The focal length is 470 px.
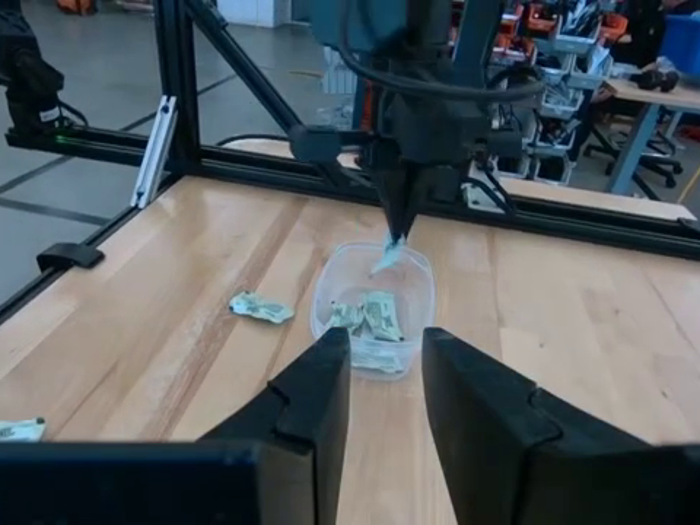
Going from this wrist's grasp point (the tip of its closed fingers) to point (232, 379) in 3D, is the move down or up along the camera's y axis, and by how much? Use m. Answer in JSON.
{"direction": "down", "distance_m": 0.071}

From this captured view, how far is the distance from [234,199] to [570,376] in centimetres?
44.0

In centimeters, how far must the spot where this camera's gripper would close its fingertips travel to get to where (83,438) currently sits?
28.6

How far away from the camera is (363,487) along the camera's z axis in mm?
299

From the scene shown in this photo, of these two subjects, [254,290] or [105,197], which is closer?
[254,290]

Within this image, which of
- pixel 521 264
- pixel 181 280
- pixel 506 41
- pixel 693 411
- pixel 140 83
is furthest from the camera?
pixel 140 83

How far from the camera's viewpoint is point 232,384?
14.07 inches

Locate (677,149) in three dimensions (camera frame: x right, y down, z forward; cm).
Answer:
(223.8, -77.3, 326.2)

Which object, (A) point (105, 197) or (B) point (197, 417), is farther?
(A) point (105, 197)

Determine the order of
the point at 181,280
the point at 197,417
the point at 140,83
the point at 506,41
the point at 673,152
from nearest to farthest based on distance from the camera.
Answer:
the point at 197,417
the point at 181,280
the point at 506,41
the point at 673,152
the point at 140,83

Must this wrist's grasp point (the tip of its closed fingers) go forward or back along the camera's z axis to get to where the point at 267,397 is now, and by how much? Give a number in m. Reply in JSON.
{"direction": "back", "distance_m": 0.039}

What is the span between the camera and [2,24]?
0.554 meters

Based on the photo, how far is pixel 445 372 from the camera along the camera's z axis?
8.7 centimetres

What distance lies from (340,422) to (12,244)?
2.400m

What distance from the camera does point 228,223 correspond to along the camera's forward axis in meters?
0.559

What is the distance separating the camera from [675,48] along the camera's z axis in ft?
6.618

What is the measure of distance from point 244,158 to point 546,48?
164.3 cm

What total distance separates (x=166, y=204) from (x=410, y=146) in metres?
0.378

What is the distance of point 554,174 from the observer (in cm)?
216.0

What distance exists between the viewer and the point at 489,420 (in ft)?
0.227

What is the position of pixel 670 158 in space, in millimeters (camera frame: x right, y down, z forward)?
(1995, -650, 2973)

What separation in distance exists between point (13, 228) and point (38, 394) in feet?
7.267

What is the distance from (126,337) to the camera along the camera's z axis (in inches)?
15.18

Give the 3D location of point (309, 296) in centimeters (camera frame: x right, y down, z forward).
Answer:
(-3.9, 3.3, 45.7)

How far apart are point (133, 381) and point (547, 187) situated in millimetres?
637

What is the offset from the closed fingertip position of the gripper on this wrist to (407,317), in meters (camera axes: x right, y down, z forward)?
(0.046, 0.032, 0.334)

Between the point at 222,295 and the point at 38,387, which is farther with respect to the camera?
the point at 222,295
